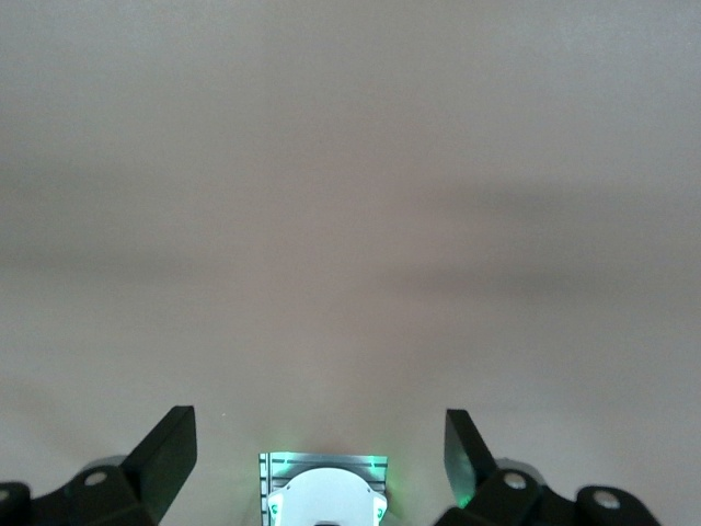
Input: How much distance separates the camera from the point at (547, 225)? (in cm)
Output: 49.3 centimeters
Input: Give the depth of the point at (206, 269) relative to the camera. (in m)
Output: 0.508 meters
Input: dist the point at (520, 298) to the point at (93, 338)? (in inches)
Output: 21.6 inches
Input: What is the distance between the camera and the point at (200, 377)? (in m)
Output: 0.571 meters
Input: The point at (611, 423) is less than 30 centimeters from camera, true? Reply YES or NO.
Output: NO
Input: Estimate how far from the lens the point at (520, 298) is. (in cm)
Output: 53.1 centimeters
